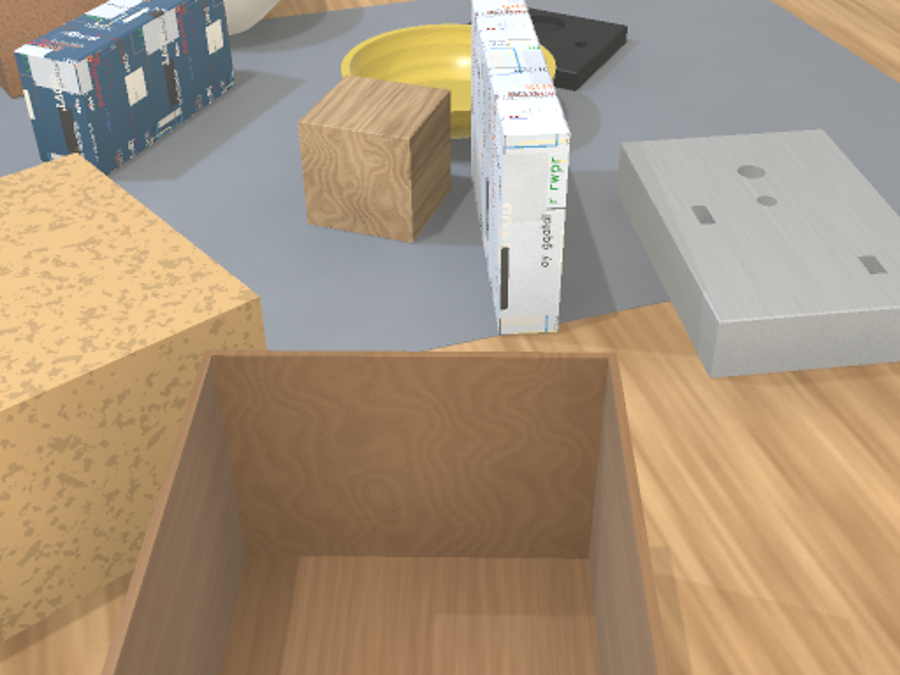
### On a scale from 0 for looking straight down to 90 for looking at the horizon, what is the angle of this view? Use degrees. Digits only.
53

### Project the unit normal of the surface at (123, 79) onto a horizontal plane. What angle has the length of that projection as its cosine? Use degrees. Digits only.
0

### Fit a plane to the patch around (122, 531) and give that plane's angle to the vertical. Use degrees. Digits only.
0

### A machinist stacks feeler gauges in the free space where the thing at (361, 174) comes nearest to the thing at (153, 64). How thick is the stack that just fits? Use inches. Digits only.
3.4

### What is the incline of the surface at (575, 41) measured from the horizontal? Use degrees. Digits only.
2

